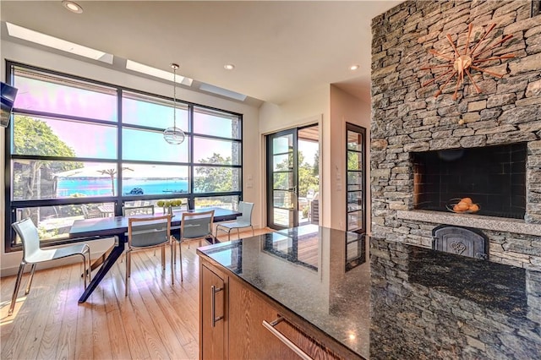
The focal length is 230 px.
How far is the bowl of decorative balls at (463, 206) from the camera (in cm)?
220.5
